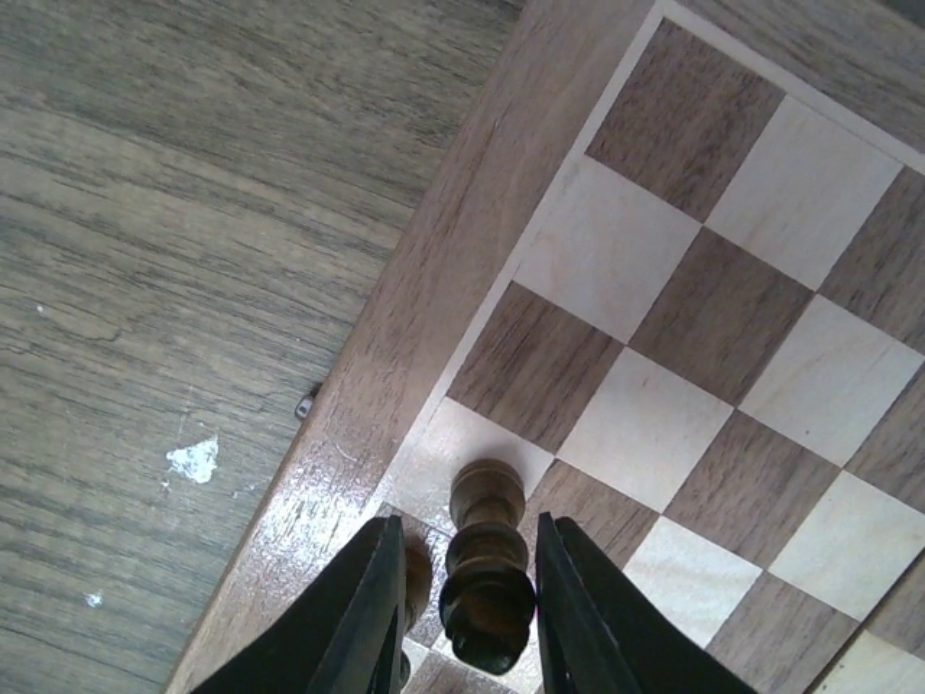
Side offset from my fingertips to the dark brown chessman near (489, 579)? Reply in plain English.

Laterally, the dark brown chessman near (489, 579) lies away from the gripper tips by 0.003 m right.

